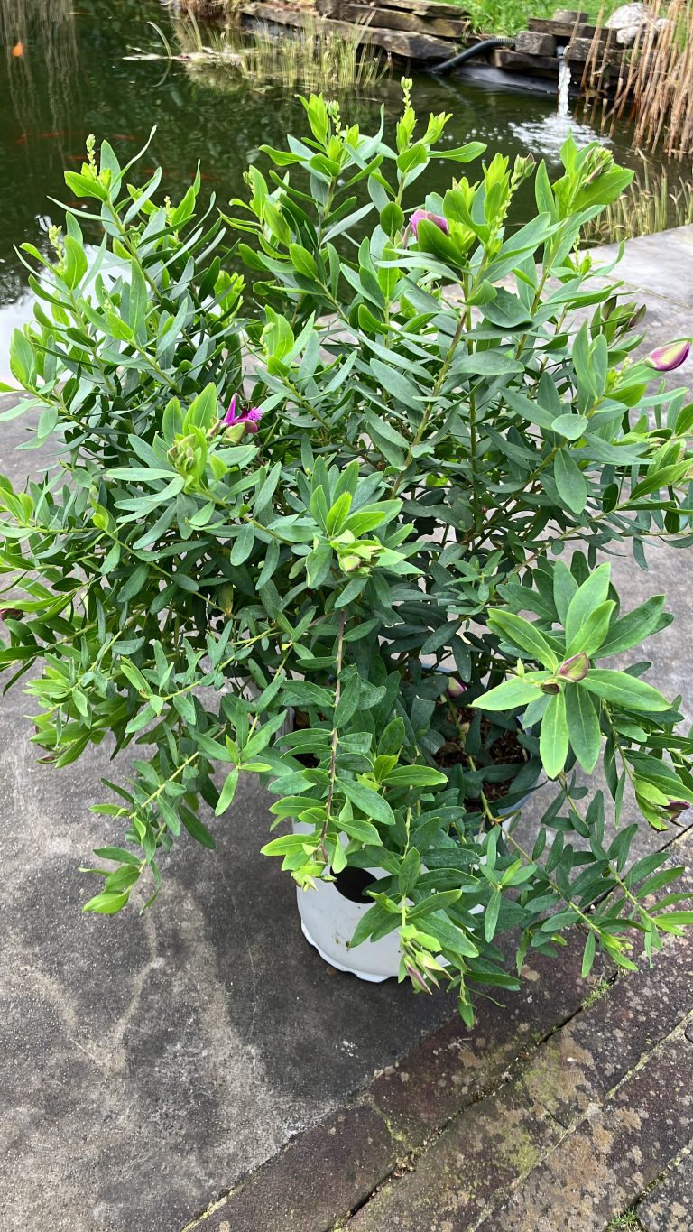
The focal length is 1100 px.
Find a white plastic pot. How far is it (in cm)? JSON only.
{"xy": [345, 918], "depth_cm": 112.8}
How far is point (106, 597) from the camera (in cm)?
97.1
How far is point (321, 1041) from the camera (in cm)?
113.5
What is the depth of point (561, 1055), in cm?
113.2
